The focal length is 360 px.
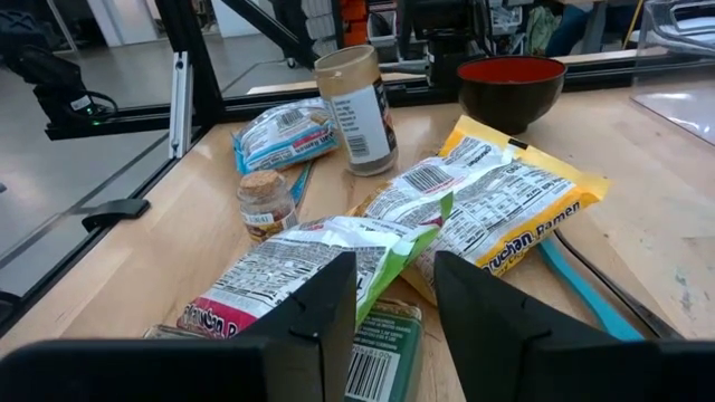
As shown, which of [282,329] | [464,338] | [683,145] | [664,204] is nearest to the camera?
[282,329]

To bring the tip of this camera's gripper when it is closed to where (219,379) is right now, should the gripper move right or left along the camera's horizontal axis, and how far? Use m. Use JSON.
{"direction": "left", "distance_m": 0.024}

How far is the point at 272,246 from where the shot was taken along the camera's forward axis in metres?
0.220

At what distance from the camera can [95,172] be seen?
100.20 inches

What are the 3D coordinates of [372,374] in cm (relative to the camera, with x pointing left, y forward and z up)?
(-0.5, 14.7, -7.0)

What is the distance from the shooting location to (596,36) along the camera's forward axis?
2015 mm

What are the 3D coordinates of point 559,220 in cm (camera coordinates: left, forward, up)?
(-12.8, 23.1, -1.1)

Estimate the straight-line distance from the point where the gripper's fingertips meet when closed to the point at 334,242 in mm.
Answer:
79

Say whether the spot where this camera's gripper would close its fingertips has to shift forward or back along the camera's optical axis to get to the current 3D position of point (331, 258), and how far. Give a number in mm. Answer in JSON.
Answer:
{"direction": "forward", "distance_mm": 66}

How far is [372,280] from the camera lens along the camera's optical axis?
15.1cm

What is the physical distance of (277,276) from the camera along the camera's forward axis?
0.561 ft

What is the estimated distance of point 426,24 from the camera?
18.58 inches

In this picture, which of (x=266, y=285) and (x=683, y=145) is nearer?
(x=266, y=285)

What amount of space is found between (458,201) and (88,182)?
9.494 feet

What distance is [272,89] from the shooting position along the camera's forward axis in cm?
66.0

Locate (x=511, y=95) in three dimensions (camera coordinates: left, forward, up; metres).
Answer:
(-0.156, 0.370, 0.111)

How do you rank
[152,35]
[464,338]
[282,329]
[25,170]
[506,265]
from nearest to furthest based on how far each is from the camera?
[282,329], [464,338], [506,265], [25,170], [152,35]

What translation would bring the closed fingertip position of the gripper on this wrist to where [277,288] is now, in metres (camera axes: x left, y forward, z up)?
(0.047, 0.051, -0.019)

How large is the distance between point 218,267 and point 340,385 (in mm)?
229

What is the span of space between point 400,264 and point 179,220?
26.8cm

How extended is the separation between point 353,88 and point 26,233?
2.456m

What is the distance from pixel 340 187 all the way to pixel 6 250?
233.7cm

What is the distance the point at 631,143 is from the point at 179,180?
487mm

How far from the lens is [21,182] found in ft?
8.279

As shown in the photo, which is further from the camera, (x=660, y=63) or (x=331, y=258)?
(x=660, y=63)

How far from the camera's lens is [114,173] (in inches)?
98.27
